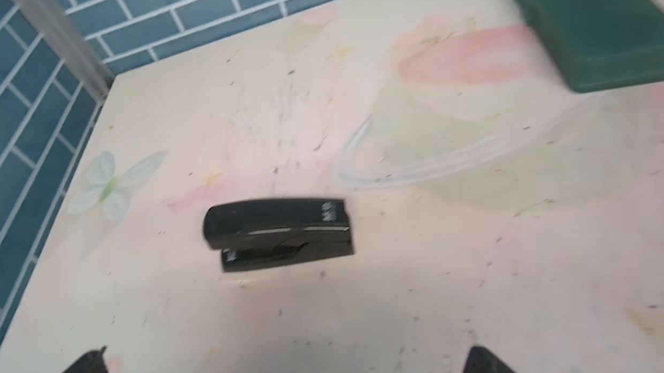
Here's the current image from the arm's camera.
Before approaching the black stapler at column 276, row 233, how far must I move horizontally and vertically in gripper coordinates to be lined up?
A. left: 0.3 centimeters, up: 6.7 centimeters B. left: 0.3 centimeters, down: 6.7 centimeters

B.

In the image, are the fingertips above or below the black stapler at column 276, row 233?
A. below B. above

A.

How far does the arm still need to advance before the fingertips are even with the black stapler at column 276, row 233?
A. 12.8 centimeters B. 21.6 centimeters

A.

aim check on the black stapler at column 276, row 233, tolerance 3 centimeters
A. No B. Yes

A.

